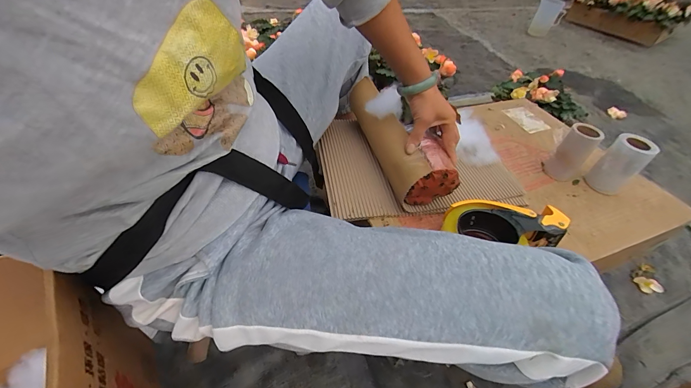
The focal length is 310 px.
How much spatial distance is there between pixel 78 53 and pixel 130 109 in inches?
1.21

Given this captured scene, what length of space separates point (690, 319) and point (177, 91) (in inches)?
41.07

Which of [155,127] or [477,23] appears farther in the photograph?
[477,23]

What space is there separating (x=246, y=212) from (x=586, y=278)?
29.3cm

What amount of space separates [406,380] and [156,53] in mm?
582

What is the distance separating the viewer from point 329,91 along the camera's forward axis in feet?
1.707

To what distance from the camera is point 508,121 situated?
71.1cm

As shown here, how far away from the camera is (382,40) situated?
15.23 inches

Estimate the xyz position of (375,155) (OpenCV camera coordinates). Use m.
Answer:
(0.053, -0.069, 0.546)

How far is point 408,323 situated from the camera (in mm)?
242

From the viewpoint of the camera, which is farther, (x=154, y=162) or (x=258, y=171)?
(x=258, y=171)

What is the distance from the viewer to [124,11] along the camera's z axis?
15.8 centimetres

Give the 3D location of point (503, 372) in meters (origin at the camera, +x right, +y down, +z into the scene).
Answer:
(0.126, 0.142, 0.246)

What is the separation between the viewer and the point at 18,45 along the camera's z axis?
12.6 cm

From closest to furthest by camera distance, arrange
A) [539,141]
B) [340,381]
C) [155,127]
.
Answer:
[155,127]
[340,381]
[539,141]

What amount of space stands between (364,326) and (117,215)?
22.1 centimetres

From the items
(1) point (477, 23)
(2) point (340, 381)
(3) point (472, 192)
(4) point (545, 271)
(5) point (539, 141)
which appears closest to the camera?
(4) point (545, 271)

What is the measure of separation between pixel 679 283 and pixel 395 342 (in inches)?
35.77

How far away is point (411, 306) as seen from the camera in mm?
240

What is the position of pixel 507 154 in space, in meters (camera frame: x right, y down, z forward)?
(0.335, -0.083, 0.641)

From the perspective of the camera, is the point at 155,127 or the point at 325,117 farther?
the point at 325,117

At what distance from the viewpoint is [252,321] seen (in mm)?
289

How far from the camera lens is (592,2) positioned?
1.518 m
